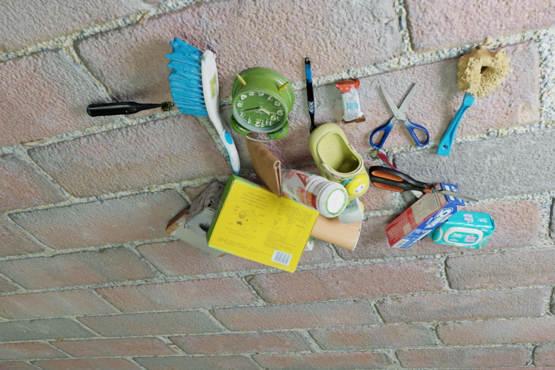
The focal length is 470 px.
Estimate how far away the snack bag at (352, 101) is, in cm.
85.7
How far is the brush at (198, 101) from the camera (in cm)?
89.2
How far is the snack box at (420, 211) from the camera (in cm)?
105.9
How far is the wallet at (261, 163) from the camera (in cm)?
96.9
